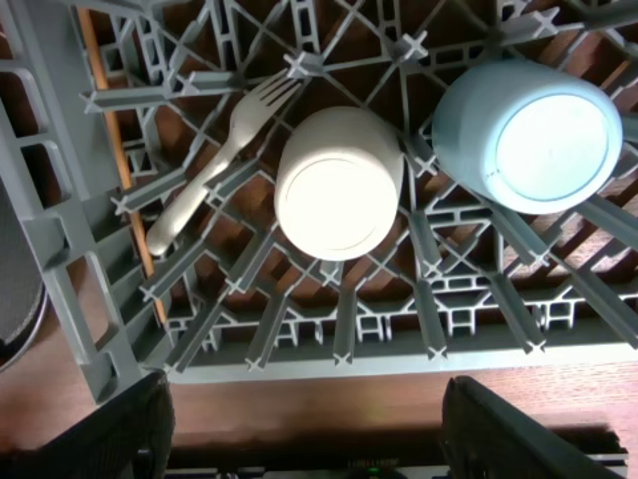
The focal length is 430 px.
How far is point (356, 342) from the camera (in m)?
0.334
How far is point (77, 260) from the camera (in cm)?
29.4
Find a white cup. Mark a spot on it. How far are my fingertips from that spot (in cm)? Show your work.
Where the fingertips would meet: at (307, 397), depth: about 9.5 cm
White cup: at (340, 173), depth: about 19.4 cm
Forward = object depth - fingertip depth = 19.4 - 9.5 = 9.9 cm
Right of the fingertips: about 1.5 cm
Down from the fingertips: about -6.4 cm
Total distance = sqrt(forward^2 + right^2 + down^2) = sqrt(9.9^2 + 1.5^2 + (-6.4)^2) = 11.9 cm
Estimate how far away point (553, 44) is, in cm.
25.5
